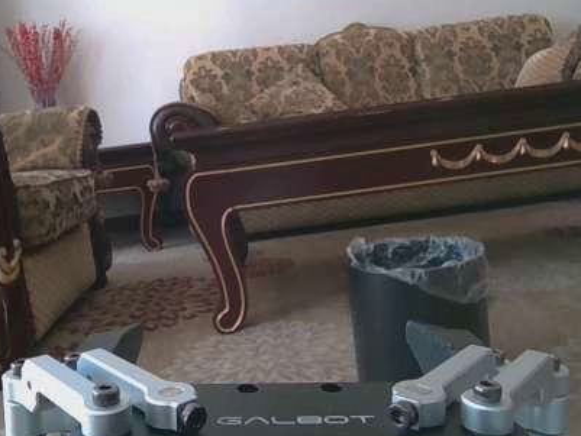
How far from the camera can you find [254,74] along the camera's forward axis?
3.076 meters

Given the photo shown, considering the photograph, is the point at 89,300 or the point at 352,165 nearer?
the point at 352,165

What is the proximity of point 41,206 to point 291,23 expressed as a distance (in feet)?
7.751

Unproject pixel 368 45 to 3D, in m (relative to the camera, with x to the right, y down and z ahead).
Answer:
(0.427, -0.947, 3.153)

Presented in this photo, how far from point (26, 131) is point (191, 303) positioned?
84.7 cm

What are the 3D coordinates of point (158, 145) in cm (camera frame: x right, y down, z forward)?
(-58.7, -32.3, 251.0)

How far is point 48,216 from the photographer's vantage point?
1.419 m

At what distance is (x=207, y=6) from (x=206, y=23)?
10.0cm

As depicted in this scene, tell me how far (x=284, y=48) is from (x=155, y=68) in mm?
800

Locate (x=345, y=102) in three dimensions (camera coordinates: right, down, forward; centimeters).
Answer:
(29.0, -61.5, 305.0)

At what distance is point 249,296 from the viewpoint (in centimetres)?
174.7

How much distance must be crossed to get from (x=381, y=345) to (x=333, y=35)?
2.628 meters

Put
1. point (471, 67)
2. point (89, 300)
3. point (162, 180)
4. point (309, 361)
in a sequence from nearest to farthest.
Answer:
point (309, 361)
point (89, 300)
point (162, 180)
point (471, 67)

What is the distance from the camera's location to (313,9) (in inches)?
132.70

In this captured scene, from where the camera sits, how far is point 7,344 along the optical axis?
46.96 inches

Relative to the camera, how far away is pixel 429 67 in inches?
124.23

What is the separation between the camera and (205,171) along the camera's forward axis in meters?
1.377

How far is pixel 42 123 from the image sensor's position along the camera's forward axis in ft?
6.318

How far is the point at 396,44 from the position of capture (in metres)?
3.172

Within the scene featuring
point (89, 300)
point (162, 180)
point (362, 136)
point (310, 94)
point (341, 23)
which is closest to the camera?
point (362, 136)

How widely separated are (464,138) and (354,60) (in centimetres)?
184.3

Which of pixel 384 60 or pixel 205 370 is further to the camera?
pixel 384 60

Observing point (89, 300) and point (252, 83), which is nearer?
point (89, 300)
